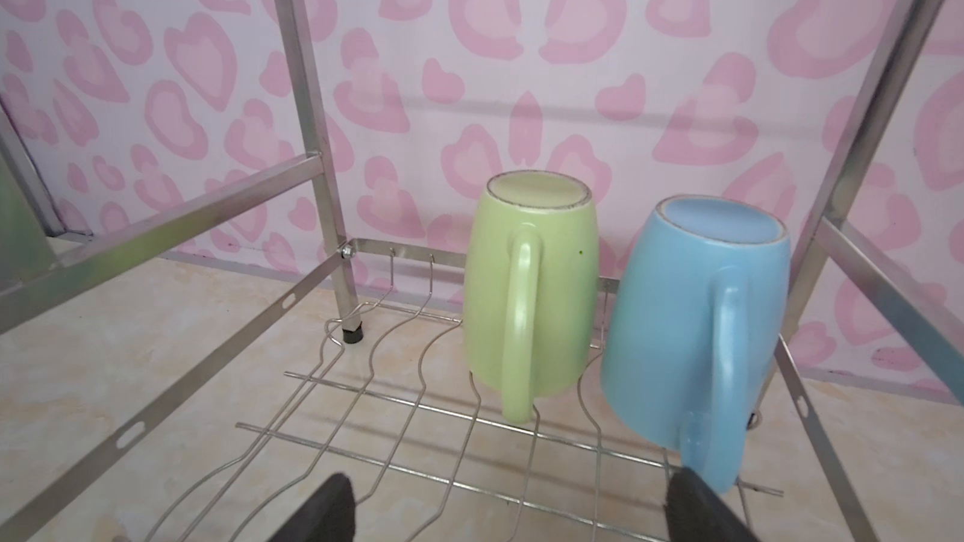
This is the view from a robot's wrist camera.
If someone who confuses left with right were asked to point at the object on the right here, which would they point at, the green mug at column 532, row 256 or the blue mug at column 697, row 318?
the green mug

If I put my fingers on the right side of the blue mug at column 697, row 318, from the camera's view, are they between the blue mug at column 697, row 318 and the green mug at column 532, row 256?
no

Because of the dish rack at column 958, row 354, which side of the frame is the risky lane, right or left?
right

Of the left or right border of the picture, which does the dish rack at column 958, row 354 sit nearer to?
right

